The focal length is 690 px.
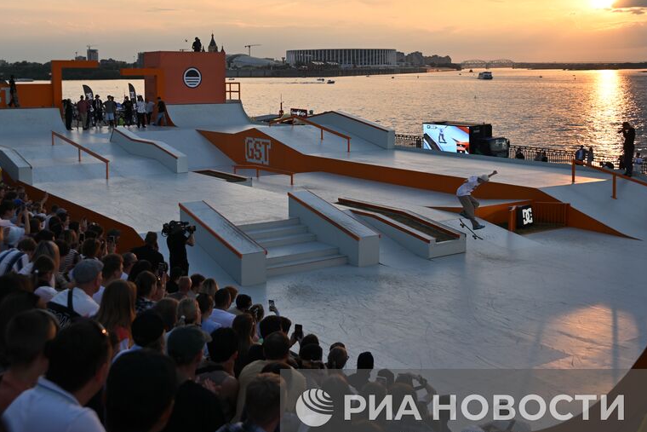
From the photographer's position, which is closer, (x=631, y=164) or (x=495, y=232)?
(x=495, y=232)

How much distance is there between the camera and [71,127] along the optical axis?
2703 cm

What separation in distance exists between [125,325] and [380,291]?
266 inches

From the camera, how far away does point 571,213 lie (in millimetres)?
16205

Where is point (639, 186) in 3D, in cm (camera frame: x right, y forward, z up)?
(825, 1862, 82)

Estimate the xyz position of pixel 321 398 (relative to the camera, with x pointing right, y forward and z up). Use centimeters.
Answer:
(-2, 410, -105)

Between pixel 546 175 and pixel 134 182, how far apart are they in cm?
1133

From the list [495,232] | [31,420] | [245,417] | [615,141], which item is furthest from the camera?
[615,141]

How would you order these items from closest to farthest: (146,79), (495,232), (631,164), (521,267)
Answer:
1. (521,267)
2. (495,232)
3. (631,164)
4. (146,79)

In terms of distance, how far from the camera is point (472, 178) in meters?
14.9

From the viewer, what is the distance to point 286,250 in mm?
12605

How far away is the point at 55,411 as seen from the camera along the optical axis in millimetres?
2420

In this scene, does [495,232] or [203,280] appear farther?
[495,232]

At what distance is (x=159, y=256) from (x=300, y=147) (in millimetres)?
15477

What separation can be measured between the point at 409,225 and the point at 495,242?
186cm

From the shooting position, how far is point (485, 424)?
19.2 ft

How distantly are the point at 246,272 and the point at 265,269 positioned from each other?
368mm

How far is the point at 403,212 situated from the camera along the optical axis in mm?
14305

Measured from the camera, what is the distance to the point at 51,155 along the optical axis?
2064cm

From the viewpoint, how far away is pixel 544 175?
1962 centimetres

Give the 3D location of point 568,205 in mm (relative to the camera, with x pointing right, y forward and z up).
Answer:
(5601, 16291, 266)

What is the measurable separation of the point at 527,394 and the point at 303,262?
5152mm

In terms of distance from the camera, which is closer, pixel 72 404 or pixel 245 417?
pixel 72 404
